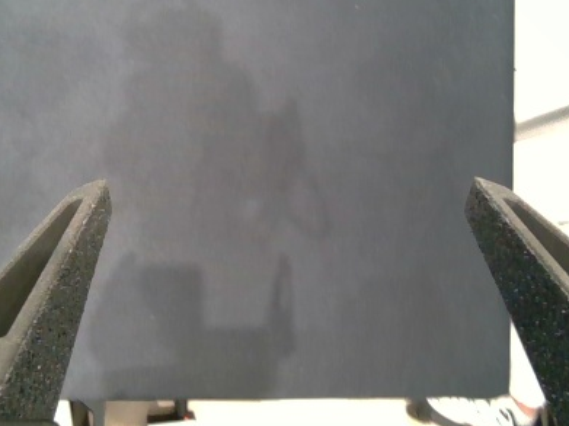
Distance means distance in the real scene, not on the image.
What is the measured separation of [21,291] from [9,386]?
2.3 cm

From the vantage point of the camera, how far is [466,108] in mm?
361

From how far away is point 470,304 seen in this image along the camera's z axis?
35.6 centimetres

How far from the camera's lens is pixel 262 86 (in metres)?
0.320

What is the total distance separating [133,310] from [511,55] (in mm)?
334

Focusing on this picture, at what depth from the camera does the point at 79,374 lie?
276 millimetres

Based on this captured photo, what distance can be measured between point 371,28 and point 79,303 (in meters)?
0.303

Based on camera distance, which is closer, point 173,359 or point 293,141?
point 173,359

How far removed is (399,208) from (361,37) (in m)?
0.124

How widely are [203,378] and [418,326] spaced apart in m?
0.155

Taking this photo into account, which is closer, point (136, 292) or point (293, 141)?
point (136, 292)

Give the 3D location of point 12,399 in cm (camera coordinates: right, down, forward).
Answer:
(-4.2, 2.9, 6.9)

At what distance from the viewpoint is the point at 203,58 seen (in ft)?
1.016

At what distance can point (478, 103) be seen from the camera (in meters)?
0.364

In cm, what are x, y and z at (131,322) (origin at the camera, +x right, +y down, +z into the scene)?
(-9.6, 6.8, 28.7)

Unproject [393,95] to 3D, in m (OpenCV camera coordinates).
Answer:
(0.077, -0.084, 0.344)

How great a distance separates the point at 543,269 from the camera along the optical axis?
0.314ft

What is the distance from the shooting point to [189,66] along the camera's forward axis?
0.307m

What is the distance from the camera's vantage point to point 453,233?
354 millimetres

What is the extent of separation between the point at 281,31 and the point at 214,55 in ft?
0.165

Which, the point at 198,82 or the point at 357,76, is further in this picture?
the point at 357,76
